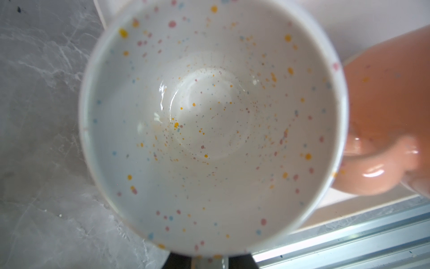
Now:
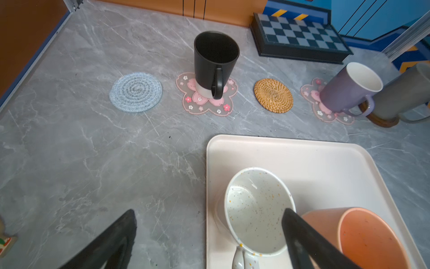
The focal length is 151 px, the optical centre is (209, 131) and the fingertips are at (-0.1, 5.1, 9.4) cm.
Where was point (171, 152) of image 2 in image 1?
[44, 46]
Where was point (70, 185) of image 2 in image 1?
out of view
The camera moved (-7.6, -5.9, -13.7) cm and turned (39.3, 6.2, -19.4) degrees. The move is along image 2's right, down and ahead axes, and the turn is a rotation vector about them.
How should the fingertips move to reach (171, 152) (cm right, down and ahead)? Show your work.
In image 1: (44, 46)
Lens distortion: small
With the camera's turn undone = (44, 46) rotated by (-39.3, -6.2, 19.4) degrees = (66, 108)
Parallax in x = 66 - 171 = -105 px
Pixels from centre = 66 - 209 = -143 px
Depth = (focal length × move right - pixels from centre × move ahead) / parallax = (151 × (-7.6) - (-143) × (-13.7)) / (-105) = (-1147.6 - 1959.1) / (-105) = -3106.7 / (-105) = 29.6 cm
Right of the camera ≈ -7.5 cm
Down from the camera ≈ 3.9 cm
From the fingertips = (right, down, depth) - fingertips = (-7.5, 3.9, 29.6) - (-0.1, 5.1, 9.4) = (-7.4, -1.2, 20.2) cm
Would the fingertips close on that exact spot? no
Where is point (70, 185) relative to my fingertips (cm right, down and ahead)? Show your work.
In image 1: out of view, so can't triangulate
Depth ≈ 24.0 cm
Right of the camera ≈ -22.2 cm
Down from the camera ≈ 8.0 cm
From the fingertips = (right, down, depth) - fingertips = (-22.2, 8.0, 24.0) - (-0.1, 5.1, 9.4) = (-22.1, 2.9, 14.6) cm
Would the fingertips close on that exact spot? no
